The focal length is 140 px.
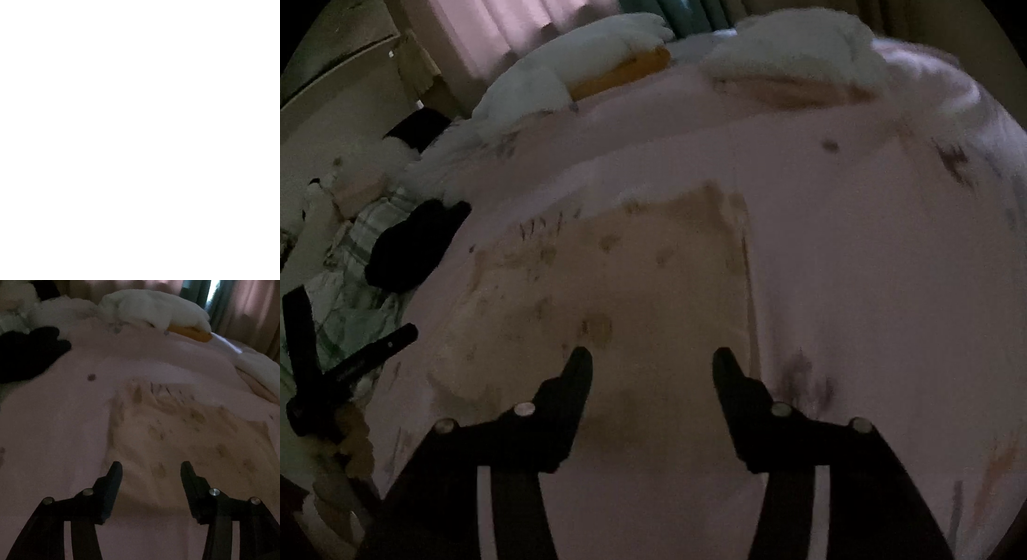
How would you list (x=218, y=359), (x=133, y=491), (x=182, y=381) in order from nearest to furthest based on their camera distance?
1. (x=133, y=491)
2. (x=182, y=381)
3. (x=218, y=359)

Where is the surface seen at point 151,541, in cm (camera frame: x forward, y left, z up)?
(12.3, -1.0, -14.2)

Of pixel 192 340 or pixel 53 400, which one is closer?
pixel 53 400

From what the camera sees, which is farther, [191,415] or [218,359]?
[218,359]

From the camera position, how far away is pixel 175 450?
0.223m

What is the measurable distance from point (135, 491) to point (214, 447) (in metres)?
0.158

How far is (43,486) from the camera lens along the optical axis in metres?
0.155

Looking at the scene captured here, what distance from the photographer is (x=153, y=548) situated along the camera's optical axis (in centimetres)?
11.7

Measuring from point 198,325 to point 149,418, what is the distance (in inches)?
22.63

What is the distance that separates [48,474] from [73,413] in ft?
0.409

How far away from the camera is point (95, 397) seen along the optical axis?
291 mm

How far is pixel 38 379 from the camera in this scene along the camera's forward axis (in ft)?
1.032

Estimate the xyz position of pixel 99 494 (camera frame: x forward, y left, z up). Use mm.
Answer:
(75, 25, -44)

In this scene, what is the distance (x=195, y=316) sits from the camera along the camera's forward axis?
1.638ft

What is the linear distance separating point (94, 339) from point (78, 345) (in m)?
0.069

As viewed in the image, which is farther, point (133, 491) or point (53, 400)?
point (53, 400)

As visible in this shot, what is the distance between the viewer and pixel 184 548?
0.380 feet

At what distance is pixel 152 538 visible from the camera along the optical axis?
126 millimetres

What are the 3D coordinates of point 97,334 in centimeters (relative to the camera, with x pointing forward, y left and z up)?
(48.4, 17.7, 34.2)

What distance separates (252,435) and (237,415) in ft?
0.225

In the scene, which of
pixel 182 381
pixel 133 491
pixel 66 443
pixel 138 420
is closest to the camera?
pixel 133 491

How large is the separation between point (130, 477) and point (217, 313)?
1.285 metres

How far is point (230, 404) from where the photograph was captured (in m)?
0.344
